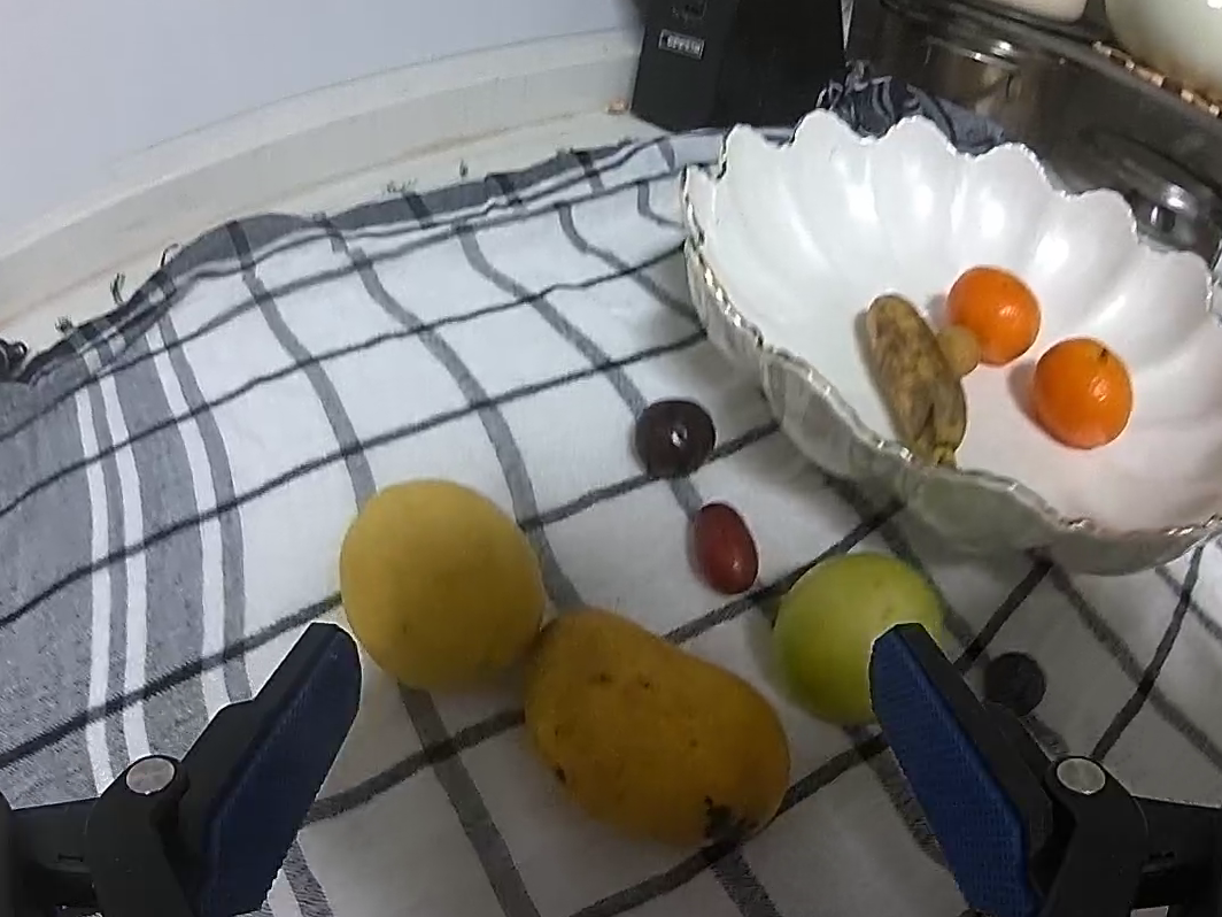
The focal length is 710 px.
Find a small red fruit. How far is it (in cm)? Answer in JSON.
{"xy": [724, 546], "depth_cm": 21.4}
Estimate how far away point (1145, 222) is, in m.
0.463
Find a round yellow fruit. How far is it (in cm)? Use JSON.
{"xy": [442, 580], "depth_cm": 16.7}
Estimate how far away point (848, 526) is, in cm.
23.8
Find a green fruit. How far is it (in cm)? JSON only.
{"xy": [853, 618], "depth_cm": 16.8}
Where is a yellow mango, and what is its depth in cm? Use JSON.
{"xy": [655, 724], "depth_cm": 15.3}
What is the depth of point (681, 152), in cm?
41.8
